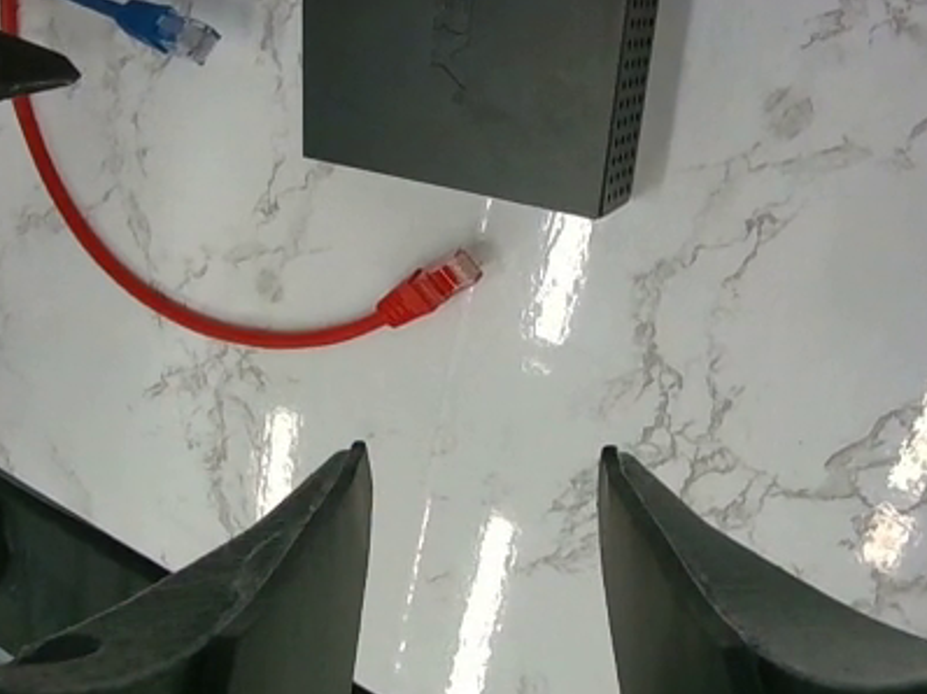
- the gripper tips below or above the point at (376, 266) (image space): Below.
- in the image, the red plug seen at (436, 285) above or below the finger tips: Above.
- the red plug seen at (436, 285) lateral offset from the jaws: Left by 1.5 centimetres.
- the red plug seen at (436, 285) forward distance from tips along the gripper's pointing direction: 12.4 centimetres.
